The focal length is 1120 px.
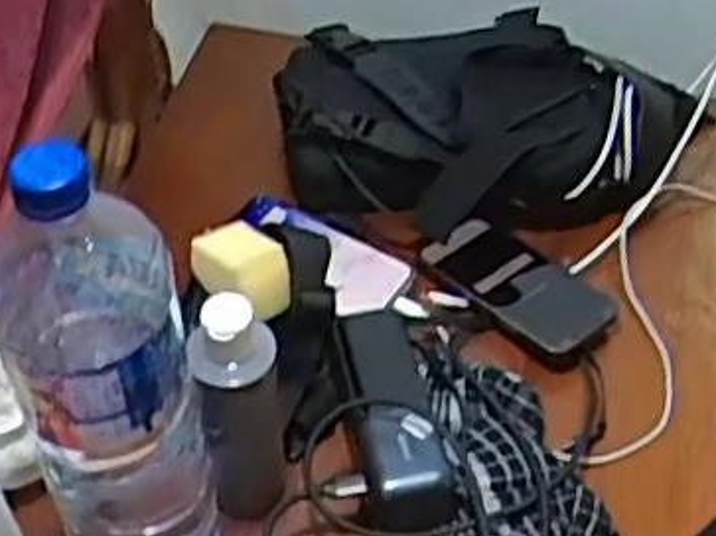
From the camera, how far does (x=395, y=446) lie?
67.3cm

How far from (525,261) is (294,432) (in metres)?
0.226

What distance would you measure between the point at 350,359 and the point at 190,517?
0.586ft

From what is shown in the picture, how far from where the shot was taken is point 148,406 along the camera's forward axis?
0.533 meters

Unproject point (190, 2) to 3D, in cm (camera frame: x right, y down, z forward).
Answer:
(-16.9, -26.7, 113.1)

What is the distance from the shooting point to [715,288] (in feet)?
2.719

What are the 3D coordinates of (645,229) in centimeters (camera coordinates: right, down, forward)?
(22.3, -3.0, 86.4)

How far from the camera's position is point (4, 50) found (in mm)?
664

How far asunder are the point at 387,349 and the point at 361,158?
159 mm

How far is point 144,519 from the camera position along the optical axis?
63.1cm

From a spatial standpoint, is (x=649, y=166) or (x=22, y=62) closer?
(x=22, y=62)

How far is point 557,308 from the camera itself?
0.807 m

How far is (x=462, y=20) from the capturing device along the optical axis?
1.401 m

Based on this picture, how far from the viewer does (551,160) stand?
833 mm

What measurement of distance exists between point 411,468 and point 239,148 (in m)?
0.435

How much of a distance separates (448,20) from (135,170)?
57.2 cm

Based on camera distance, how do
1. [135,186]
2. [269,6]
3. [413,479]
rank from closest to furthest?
1. [413,479]
2. [135,186]
3. [269,6]

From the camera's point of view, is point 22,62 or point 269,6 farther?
point 269,6

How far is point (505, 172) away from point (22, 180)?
0.441 metres

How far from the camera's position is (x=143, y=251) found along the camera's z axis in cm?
54.7

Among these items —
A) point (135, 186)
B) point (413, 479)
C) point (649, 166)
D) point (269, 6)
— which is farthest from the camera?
point (269, 6)

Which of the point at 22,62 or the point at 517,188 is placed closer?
the point at 22,62

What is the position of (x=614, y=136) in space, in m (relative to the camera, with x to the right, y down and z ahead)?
(0.196, -0.100, 0.852)
